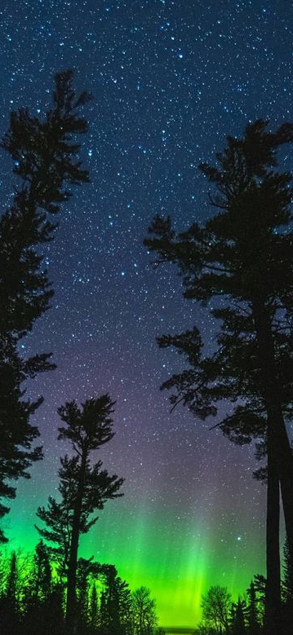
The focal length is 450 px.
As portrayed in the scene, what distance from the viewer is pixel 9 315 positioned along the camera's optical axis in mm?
16383

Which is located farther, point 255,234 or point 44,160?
point 44,160

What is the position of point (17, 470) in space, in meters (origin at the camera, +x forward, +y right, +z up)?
(20.58, -5.92, -7.10)

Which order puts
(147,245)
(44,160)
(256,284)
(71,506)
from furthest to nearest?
(71,506) > (44,160) > (147,245) > (256,284)

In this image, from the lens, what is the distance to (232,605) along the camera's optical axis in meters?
66.9

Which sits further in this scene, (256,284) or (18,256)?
(18,256)

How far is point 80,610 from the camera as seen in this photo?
26859 mm

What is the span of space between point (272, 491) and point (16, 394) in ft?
33.6

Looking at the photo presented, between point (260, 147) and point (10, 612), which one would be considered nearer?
point (10, 612)

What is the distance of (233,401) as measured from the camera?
50.9 feet

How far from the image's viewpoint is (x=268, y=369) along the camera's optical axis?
1343cm

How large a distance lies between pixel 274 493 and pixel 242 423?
3.04 m

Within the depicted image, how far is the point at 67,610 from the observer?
23168mm

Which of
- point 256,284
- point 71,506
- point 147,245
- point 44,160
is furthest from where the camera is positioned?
point 71,506

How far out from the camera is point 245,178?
1806cm

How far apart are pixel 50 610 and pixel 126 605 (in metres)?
61.6

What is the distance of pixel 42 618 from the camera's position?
56.5ft

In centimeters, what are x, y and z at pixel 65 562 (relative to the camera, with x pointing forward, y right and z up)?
(2655, -494, -1503)

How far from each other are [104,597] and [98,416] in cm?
5256

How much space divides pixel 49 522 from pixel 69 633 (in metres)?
8.03

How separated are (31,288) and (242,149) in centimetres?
970

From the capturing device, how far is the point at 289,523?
11197 mm

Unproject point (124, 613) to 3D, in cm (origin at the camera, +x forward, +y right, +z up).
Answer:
(6819, -357, -4743)
